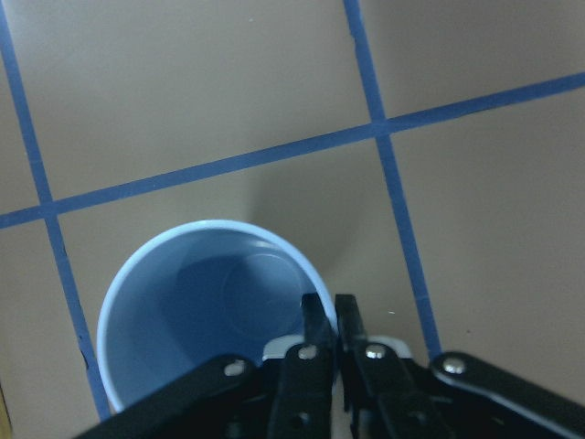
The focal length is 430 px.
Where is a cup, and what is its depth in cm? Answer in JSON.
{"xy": [214, 287], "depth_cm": 23.2}
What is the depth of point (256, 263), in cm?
24.4
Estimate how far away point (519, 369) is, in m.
0.288
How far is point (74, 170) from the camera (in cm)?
29.9
